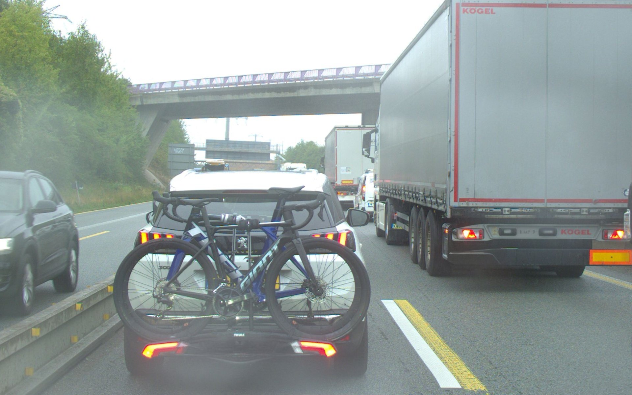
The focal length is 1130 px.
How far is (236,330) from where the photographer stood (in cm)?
719

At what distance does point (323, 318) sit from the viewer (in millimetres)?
7362

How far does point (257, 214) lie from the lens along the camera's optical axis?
7.29 metres

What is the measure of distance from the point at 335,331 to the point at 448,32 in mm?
8150

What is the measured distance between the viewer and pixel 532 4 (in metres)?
14.6

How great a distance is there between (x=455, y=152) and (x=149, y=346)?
27.4ft

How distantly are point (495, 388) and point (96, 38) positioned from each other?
68390mm

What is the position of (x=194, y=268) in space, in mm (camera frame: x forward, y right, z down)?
(7752, -824, 508)

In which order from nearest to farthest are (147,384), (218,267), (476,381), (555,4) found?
(147,384), (218,267), (476,381), (555,4)

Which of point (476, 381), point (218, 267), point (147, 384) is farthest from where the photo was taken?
point (476, 381)

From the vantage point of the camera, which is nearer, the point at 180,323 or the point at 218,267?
the point at 180,323

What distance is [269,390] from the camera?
7.07 meters

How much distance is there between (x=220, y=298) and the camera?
23.5ft

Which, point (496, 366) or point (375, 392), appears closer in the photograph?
point (375, 392)

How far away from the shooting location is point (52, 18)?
63453 millimetres

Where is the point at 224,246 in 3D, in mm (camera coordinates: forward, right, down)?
(7276, -575, 339)

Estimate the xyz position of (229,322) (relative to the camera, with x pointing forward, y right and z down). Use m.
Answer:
(7.11, -0.53, 0.80)

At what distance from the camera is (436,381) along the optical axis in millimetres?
8590

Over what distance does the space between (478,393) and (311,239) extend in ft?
6.02

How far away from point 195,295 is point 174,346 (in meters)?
0.57

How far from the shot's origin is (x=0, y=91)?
46.6 meters

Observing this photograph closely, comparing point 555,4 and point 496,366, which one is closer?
point 496,366

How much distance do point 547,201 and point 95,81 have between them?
60835 mm
